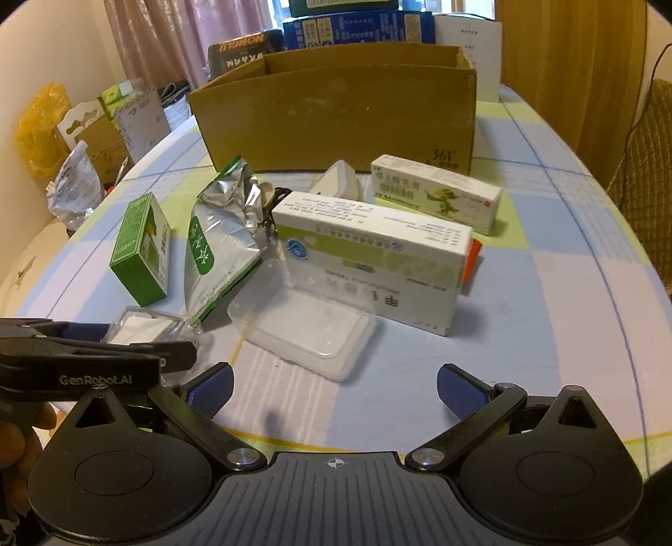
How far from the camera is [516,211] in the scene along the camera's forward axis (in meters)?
0.279

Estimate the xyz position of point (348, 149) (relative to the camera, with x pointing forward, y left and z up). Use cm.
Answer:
(33.0, -1.7, 15.9)

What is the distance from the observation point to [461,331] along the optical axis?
8.06 inches

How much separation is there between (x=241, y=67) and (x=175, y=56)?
54.96 inches

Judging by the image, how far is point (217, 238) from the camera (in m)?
0.233

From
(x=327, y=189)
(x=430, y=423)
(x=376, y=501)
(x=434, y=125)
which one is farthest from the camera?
(x=434, y=125)

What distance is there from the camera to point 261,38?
18.66 inches

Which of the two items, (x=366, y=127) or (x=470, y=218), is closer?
(x=470, y=218)

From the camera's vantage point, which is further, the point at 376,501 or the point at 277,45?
the point at 277,45

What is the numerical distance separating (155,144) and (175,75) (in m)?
0.493

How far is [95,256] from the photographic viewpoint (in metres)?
0.333

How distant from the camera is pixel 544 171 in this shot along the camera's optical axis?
12.79 inches

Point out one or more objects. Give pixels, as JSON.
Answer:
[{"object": "clear plastic tray", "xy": [304, 328]}]

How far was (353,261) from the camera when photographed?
0.194m

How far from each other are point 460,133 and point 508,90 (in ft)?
1.654

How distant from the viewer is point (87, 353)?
10.5 cm

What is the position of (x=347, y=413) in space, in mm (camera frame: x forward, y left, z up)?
(179, -8, -73)

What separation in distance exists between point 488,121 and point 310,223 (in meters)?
0.441
